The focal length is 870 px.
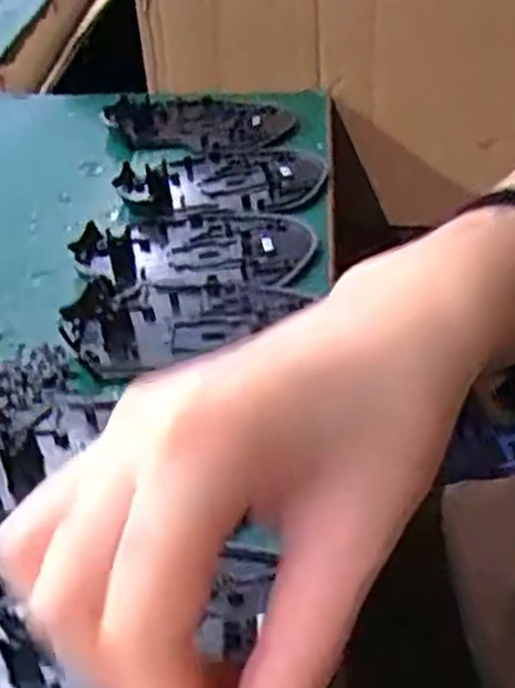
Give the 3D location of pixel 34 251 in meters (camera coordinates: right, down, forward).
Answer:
(-0.112, -0.046, 0.447)

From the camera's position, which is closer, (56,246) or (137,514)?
(137,514)

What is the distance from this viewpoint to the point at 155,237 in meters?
0.452

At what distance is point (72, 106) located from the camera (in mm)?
581

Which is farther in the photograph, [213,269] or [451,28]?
[451,28]

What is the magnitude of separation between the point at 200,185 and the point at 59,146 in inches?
3.67

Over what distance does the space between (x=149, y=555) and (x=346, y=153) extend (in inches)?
20.06

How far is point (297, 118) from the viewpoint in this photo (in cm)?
57.4

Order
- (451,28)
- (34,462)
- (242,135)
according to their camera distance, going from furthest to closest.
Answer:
(451,28), (242,135), (34,462)

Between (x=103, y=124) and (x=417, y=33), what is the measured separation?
0.232 metres

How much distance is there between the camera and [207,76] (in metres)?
0.738

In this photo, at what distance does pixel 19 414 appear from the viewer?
1.142 ft

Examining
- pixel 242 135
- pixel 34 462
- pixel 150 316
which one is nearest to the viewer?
pixel 34 462

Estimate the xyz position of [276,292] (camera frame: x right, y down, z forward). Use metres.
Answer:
(0.009, -0.024, 0.408)

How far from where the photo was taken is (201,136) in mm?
550

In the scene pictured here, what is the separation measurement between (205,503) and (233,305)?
8.90 inches

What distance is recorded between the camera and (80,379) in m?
0.363

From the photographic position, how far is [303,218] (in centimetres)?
46.4

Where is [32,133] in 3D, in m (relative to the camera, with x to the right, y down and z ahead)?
(-0.137, -0.128, 0.545)

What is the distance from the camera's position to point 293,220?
0.462 m

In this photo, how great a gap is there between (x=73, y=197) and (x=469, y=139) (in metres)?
0.350
